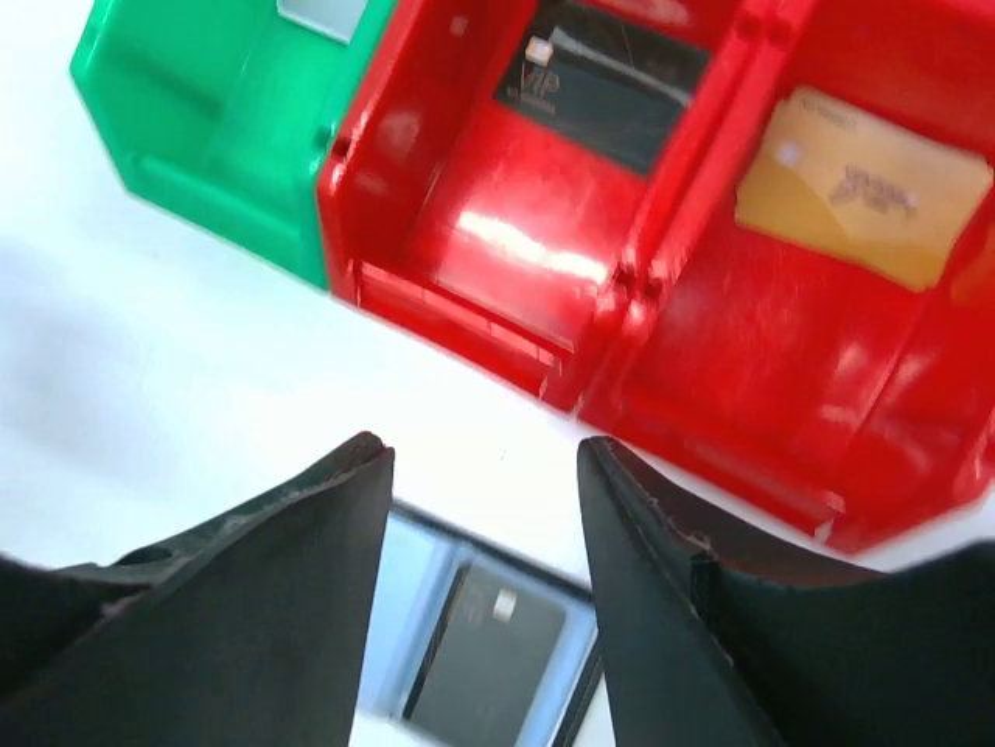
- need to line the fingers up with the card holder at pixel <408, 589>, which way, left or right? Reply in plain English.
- Measured against the claw, the card holder at pixel <408, 589> lies left.
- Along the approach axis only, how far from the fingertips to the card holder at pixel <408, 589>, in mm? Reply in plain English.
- Projected onto the approach axis, the distance from the fingertips to the card holder at pixel <408, 589> comes to 28 mm.
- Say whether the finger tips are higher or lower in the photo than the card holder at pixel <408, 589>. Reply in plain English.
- In the photo, the finger tips appear higher than the card holder at pixel <408, 589>.
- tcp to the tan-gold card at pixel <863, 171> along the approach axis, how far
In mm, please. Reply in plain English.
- The tan-gold card at pixel <863, 171> lies ahead of the gripper tips, along the gripper axis, by 144 mm.
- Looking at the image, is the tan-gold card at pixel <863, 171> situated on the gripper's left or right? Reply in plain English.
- Aligning the TCP with the tan-gold card at pixel <863, 171> requires a shift to the right.
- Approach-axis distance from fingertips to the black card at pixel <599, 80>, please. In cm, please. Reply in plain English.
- The forward offset of the black card at pixel <599, 80> from the gripper's fingertips along the gripper's pointing direction is 19.5 cm.
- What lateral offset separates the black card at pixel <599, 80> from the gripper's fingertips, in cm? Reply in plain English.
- The horizontal offset in the image from the tool tip to the black card at pixel <599, 80> is 5.0 cm right.
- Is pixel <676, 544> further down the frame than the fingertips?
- Yes.
